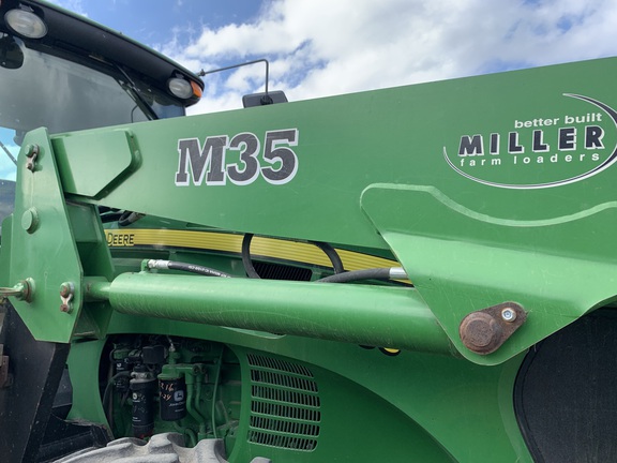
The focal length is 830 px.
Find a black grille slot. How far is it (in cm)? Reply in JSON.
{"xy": [282, 271], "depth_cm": 253.7}
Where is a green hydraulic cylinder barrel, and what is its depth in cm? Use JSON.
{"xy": [282, 308], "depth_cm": 208.1}
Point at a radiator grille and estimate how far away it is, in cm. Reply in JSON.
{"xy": [283, 404], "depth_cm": 248.0}
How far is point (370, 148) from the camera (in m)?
2.07
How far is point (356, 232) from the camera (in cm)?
206.7
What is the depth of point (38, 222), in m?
2.47
